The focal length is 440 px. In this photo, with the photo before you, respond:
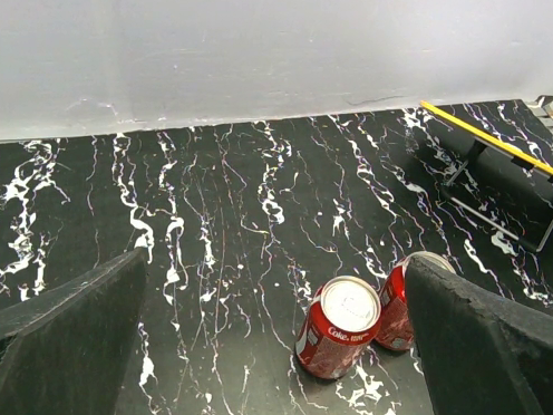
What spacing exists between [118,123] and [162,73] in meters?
0.102

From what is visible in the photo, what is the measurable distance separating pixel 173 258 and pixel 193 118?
9.65 inches

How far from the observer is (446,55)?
0.706 metres

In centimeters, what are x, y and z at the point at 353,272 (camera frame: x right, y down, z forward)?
(9.5, 8.0, 53.6)

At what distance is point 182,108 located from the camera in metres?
0.657

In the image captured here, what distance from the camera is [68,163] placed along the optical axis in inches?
23.29

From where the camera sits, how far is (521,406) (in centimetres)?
7.8

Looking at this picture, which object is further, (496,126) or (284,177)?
(496,126)

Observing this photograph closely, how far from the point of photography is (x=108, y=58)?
1.881 feet

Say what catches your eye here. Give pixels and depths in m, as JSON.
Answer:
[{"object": "Coke cans", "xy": [338, 327], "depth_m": 0.367}]

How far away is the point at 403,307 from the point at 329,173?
10.36 inches

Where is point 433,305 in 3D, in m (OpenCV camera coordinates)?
(0.044, 0.027, 0.122)

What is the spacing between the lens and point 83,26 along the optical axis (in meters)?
0.536

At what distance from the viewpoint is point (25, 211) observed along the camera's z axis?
536 millimetres

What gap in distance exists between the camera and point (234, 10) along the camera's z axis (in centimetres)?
56.5

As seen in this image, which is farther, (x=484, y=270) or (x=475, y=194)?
(x=475, y=194)

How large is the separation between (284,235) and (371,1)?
347mm

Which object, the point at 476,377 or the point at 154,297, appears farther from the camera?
the point at 154,297
